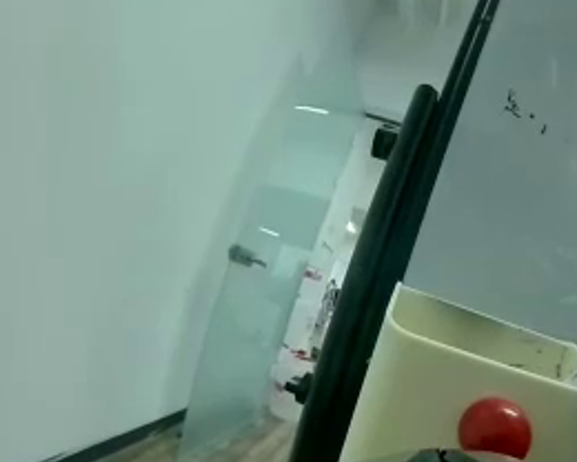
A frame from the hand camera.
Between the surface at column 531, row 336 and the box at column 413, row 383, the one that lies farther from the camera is the surface at column 531, row 336.
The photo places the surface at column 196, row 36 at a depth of 1.51 meters.
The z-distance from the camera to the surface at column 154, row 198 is 1.58 meters.
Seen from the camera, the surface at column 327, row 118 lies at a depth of 2.53 meters.
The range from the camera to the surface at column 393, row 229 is 0.25 meters.
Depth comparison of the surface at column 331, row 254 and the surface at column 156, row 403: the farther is the surface at column 331, row 254.
